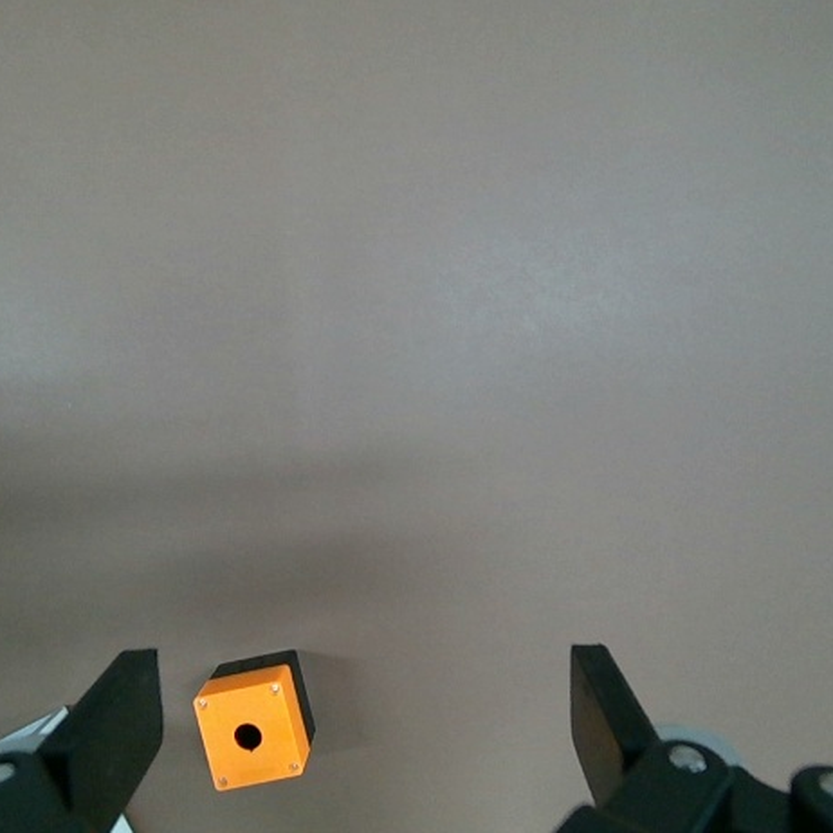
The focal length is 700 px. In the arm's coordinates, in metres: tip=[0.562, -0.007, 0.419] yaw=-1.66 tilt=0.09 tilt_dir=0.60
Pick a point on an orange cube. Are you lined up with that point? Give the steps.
Orange cube: at (256, 727)
Where the gripper would land: (424, 452)
Error right in the image ≈ -0.130 m
Error up in the image ≈ -0.207 m
Image right, in the arm's axes = (cos(yaw), sin(yaw)) = (cos(-1.66), sin(-1.66)) = (-0.089, -0.996)
Image up, in the arm's axes = (-sin(yaw), cos(yaw)) = (0.996, -0.089)
Move = error right × image right + error up × image up = -0.130 × (-0.089, -0.996) + (-0.207) × (0.996, -0.089) = (-0.195, 0.148) m
New position = tip + move = (0.562, -0.007) + (-0.195, 0.148) = (0.367, 0.141) m
Distance to move = √((-0.195)² + 0.148²) = 0.245 m
Lined up (within 0.02 m)? 0.245 ≥ 0.02, so no
